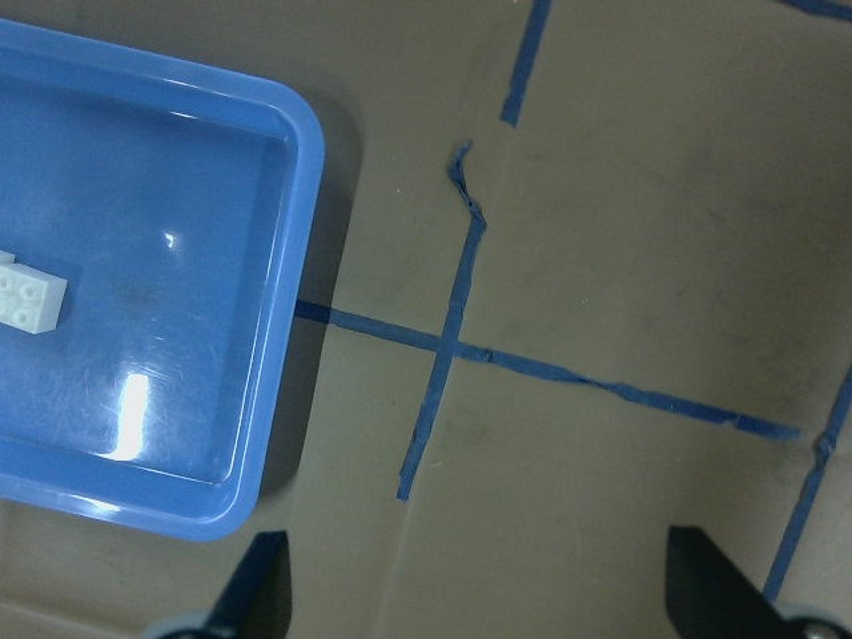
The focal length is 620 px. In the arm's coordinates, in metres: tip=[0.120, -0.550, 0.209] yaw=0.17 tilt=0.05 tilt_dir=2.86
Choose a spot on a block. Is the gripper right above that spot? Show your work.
Block: at (31, 293)
Where the gripper would land: (464, 389)
Offset right in the image ≈ -0.250 m
Offset up in the image ≈ 0.062 m
Image right, in the arm's axes = (cos(yaw), sin(yaw)) = (cos(0.17), sin(0.17)) = (0.986, 0.169)
Image up, in the arm's axes = (-sin(yaw), cos(yaw)) = (-0.169, 0.986)
Move = offset right × image right + offset up × image up = -0.250 × (0.986, 0.169) + 0.062 × (-0.169, 0.986) = (-0.257, 0.019) m
Target = tip + move = (0.120, -0.550) + (-0.257, 0.019) = (-0.137, -0.531) m
Distance to move = √((-0.257)² + 0.019²) = 0.258 m
Lined up (within 0.02 m)? 0.258 ≥ 0.02, so no
